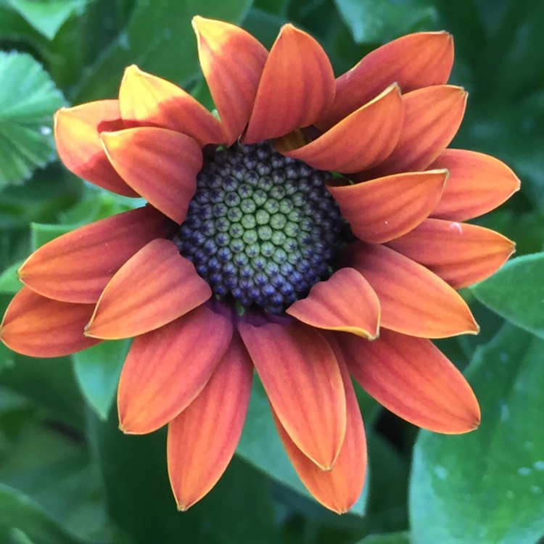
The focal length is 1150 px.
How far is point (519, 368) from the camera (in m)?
0.132
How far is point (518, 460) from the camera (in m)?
0.129
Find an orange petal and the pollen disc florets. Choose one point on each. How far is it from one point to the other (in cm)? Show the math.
Orange petal: pixel (209, 428), depth ~ 10.4 cm
Pollen disc florets: pixel (260, 226), depth ~ 11.8 cm
Offset across the image ~ 1.9 cm
Depth offset = 11.8 - 10.4 = 1.4 cm
Distance = sqrt(offset across the image**2 + depth offset**2) = sqrt(1.9**2 + 1.4**2) = 2.4 cm
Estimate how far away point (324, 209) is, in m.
0.118
